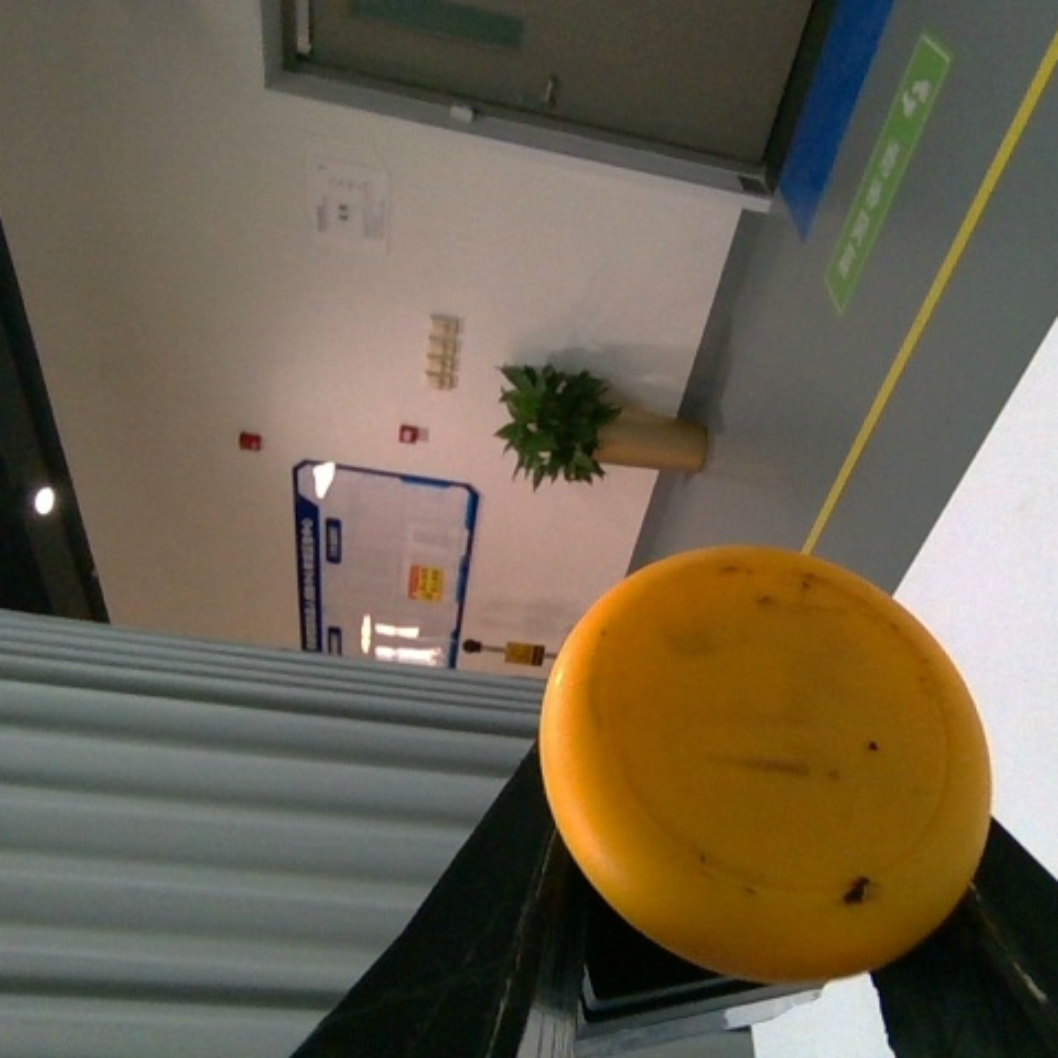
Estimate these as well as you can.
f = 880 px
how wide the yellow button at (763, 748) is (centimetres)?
~3.6 centimetres
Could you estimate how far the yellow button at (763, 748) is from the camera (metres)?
~0.068 metres
